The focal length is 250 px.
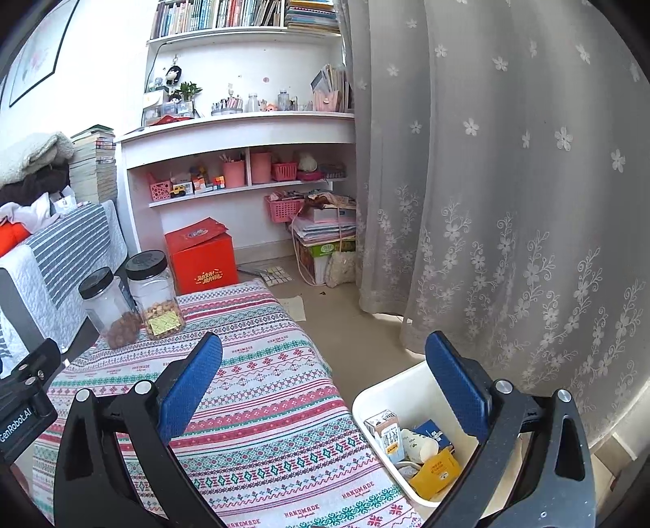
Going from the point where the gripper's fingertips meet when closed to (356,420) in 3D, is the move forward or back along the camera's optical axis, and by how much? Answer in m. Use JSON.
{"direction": "forward", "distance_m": 0.173}

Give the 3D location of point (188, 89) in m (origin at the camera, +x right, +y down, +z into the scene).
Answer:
(-0.652, -0.833, 0.838)

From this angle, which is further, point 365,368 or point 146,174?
point 146,174

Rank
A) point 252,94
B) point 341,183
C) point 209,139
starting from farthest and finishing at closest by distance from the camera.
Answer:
point 341,183
point 252,94
point 209,139

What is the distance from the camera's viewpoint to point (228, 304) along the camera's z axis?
0.555m

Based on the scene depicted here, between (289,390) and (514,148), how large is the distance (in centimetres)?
63.8

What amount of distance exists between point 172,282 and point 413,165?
27.26 inches

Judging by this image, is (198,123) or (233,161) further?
(233,161)

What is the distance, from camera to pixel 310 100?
1142 mm

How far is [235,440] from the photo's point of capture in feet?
0.877

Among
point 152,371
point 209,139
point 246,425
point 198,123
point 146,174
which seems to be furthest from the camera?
point 146,174

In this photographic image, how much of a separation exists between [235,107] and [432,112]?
0.886 meters

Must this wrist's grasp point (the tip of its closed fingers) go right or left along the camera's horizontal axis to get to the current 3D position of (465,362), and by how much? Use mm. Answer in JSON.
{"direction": "right", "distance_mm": 51}

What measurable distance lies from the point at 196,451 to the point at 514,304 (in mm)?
602

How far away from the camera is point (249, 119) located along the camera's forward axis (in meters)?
0.721

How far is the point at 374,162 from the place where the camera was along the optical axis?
2.386 feet

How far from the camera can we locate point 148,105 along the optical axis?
70.0 centimetres

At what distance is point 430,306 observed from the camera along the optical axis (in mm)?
632

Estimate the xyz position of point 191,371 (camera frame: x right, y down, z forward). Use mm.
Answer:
(-50, 40, 78)

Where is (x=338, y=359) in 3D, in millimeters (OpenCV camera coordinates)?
(39, 297, 753)

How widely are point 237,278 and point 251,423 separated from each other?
31.48 inches

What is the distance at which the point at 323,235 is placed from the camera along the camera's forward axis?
1.028m

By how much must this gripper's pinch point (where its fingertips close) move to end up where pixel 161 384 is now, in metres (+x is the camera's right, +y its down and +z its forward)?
(-0.058, 0.005, -0.063)

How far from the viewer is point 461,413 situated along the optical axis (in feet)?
0.225

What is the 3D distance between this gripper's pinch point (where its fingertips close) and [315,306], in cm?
89.4

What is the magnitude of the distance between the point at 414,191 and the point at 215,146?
66.8 cm

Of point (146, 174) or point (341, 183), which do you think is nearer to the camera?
point (146, 174)
